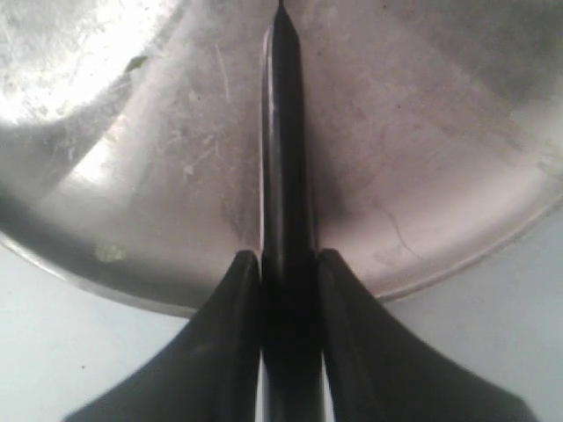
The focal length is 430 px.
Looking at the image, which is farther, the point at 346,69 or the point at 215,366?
the point at 346,69

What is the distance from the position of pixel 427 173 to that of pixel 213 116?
0.071m

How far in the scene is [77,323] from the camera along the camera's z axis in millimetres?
151

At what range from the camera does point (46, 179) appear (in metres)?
0.141

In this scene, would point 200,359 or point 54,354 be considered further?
point 54,354

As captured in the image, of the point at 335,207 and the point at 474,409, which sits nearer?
the point at 474,409

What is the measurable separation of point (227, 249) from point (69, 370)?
0.070 metres

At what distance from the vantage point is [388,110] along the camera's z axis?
0.137 m

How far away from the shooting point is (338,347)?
76 mm

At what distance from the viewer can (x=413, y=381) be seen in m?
0.064

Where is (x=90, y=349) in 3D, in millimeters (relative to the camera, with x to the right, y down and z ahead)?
(-65, 54, 150)

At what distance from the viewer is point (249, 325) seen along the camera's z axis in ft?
0.279

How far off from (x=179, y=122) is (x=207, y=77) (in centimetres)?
1.7

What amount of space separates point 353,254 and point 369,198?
0.061 ft

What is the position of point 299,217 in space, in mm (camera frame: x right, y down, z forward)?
(6, 8, 124)

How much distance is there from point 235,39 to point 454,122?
7.4cm

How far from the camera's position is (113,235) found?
14.1 centimetres

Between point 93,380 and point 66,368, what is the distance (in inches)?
0.40

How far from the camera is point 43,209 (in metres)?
0.141

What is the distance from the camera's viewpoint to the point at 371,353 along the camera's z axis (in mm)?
73

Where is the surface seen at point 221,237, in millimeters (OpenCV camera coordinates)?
(-19, 15, 140)
